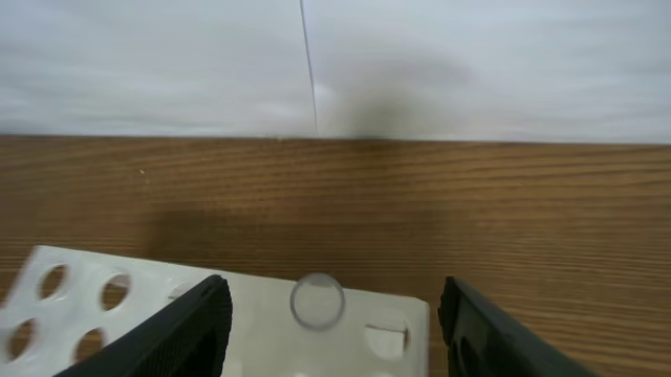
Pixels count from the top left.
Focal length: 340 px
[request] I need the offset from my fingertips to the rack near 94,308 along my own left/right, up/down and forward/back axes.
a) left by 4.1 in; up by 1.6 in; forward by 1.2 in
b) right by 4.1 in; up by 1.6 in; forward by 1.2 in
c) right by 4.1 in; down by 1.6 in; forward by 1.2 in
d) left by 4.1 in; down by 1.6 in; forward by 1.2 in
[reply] d) left by 4.1 in; down by 1.6 in; forward by 1.2 in
